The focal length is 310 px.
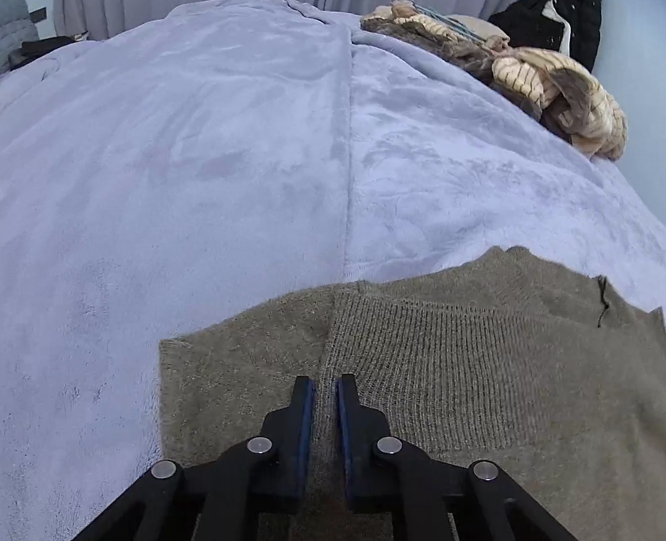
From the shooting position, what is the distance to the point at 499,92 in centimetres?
45.4

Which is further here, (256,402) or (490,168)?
(490,168)

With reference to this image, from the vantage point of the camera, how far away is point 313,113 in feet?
0.84

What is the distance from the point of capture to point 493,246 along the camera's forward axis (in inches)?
7.20

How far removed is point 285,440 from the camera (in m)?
0.08

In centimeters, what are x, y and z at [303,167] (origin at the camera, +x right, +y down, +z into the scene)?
(-2.0, -7.1, 20.5)

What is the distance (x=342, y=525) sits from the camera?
0.271 feet

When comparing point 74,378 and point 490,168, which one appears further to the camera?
point 490,168

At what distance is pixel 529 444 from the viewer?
10.4 centimetres

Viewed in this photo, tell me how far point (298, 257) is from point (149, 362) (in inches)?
3.60

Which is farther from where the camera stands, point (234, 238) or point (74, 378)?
point (234, 238)

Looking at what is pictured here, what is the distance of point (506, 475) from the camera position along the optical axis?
5.7 centimetres

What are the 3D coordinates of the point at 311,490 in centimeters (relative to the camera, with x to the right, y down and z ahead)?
(-0.7, 7.7, 8.9)

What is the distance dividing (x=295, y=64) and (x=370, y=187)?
10.42 inches

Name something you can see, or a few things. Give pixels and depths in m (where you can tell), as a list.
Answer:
- black coat (558, 17)
- olive-brown knitted sweater (472, 389): 0.119 m
- lavender blanket (170, 163): 0.183 m

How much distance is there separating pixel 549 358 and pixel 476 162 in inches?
7.07

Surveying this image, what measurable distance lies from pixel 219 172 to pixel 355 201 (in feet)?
0.30

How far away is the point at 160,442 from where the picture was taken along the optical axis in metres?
0.09
